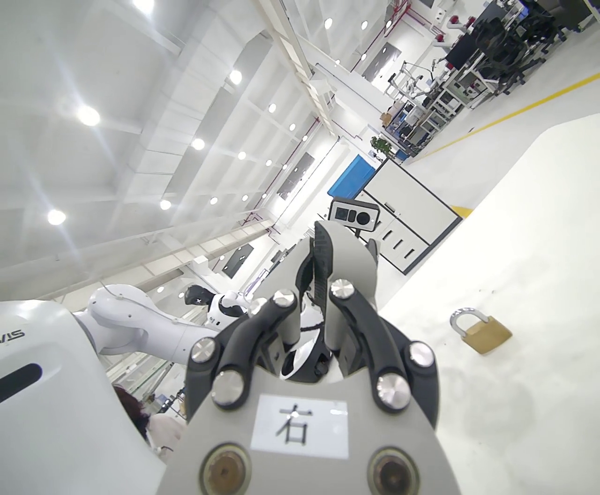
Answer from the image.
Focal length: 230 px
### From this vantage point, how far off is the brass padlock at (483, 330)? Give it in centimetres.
25.4 centimetres

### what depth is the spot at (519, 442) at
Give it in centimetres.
17.0 centimetres

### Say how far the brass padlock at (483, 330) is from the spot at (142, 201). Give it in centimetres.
446.5 centimetres

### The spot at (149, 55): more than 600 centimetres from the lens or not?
Nope

